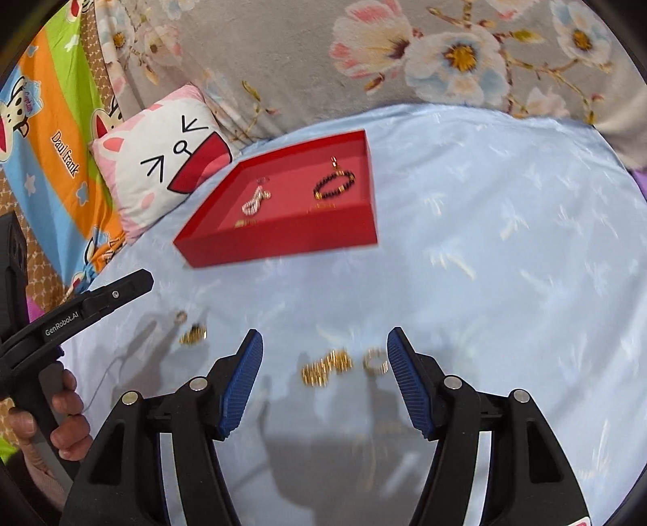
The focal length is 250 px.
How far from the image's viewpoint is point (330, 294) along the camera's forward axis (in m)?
0.21

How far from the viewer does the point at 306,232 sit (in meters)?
0.24

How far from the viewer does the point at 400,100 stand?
429 millimetres

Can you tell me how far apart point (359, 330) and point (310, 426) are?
7.9 cm

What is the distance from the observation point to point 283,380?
0.17m

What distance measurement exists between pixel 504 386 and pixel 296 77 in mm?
622

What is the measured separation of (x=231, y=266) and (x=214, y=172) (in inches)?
14.93

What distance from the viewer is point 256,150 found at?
55.1 cm

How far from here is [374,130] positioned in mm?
417

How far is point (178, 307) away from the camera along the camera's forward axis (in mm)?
260

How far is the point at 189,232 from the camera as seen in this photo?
0.980 ft

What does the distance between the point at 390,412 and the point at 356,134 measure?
0.39m

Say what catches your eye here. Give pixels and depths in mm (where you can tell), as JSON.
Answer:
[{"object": "gold chain bracelet", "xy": [328, 366]}, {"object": "red tray", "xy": [283, 239], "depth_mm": 246}, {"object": "gold ring", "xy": [376, 362]}]

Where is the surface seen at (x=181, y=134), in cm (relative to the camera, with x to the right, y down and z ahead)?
(-34.6, -33.1, 46.3)

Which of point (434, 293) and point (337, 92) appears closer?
point (434, 293)

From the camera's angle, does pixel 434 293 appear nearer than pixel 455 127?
Yes

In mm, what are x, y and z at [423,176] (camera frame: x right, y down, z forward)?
(133, -130, 302)

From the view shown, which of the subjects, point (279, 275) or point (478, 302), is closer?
point (478, 302)
